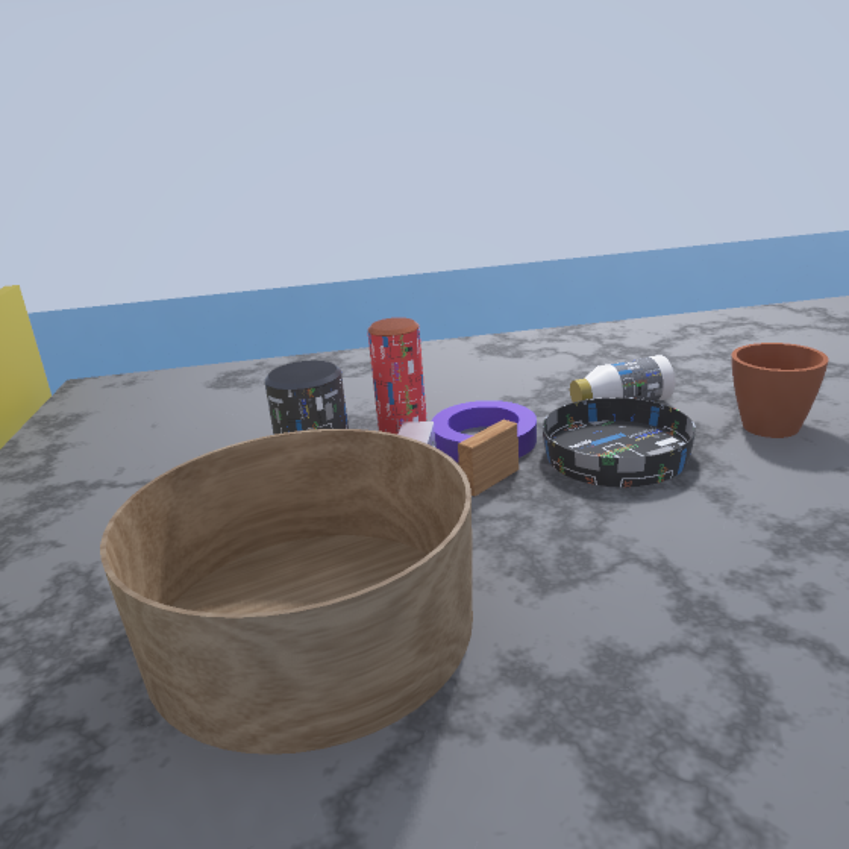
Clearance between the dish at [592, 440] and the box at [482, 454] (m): 0.029 metres
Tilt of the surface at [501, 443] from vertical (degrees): 1 deg
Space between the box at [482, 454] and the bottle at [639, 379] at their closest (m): 0.138 metres
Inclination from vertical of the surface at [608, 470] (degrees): 7 deg
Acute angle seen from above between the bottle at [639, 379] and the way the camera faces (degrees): 75 deg
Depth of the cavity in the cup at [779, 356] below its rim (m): 0.075 metres
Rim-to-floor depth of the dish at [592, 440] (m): 0.025 metres
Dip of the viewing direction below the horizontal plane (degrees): 24 deg
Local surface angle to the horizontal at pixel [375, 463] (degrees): 88 deg
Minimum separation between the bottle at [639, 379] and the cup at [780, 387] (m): 0.070 metres
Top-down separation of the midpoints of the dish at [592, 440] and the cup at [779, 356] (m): 0.173 metres
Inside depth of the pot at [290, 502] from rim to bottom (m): 0.097 metres
